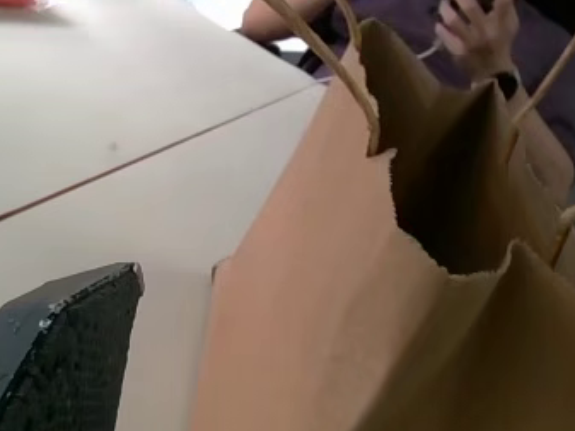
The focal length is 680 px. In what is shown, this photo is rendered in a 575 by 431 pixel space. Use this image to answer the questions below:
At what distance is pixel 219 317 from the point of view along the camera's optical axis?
302 millimetres

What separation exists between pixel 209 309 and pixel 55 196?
0.101 metres

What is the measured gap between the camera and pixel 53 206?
34.1 centimetres

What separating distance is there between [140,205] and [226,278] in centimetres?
8.2

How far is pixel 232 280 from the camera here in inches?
12.38

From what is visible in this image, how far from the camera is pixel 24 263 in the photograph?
298 mm

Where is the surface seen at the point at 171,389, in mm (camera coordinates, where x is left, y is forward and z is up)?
(48, 276, -72)

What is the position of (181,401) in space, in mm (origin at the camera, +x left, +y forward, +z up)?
(43, 273, -76)

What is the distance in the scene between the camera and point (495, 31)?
0.818m

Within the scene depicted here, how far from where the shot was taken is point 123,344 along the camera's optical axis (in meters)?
0.095

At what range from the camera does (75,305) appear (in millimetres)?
79

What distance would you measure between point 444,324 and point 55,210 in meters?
0.263

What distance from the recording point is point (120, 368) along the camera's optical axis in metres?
0.092

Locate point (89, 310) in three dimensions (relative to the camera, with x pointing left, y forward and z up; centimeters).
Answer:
(2.4, 8.2, -1.2)

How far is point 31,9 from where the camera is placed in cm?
54.6
